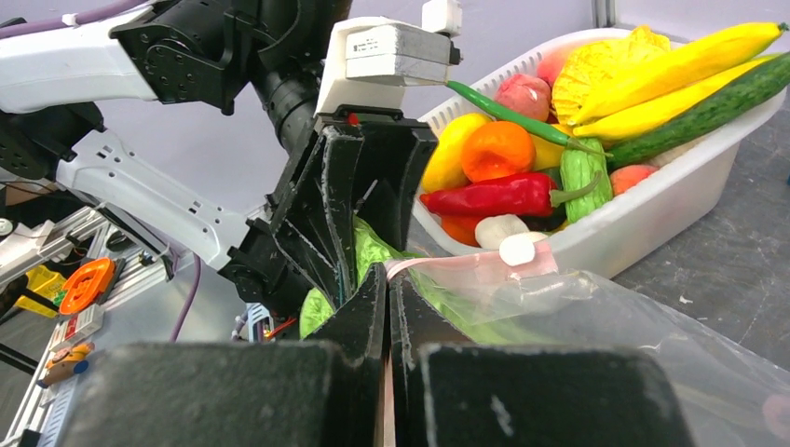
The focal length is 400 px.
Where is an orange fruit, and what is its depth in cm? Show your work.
Location: (498, 149)
Endpoints: (461, 156), (532, 143)
Size in the image = √((532 − 461)² + (156 − 143)²) = 72 px
Actual size ≈ 7.8 cm
Distance from the camera = focal length × actual size ÷ size in the image = 400 × 7.8 ÷ 72 = 43.3 cm
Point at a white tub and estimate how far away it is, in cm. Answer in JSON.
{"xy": [670, 205], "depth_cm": 37.1}
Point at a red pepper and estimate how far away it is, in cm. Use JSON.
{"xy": [494, 194], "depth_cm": 42.8}
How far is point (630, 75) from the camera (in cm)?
40.1
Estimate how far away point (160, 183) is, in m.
0.46
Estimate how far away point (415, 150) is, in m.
0.25
